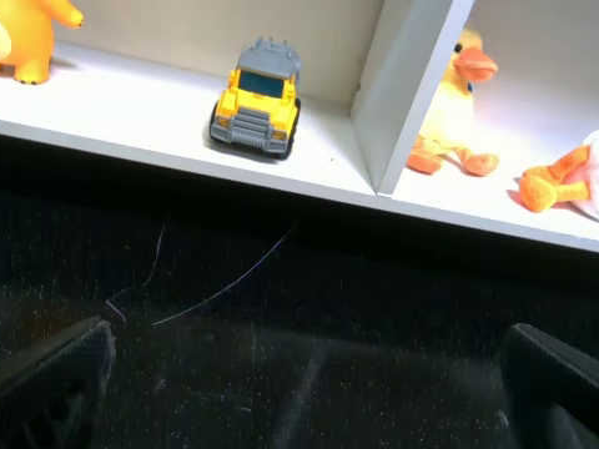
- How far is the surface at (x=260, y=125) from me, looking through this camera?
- 280 mm
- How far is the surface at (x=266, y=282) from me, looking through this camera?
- 334 mm
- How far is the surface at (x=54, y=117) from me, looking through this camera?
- 281 mm
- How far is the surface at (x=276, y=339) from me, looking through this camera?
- 288 mm
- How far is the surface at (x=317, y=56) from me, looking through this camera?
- 433 mm
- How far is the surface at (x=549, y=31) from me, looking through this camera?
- 382 mm
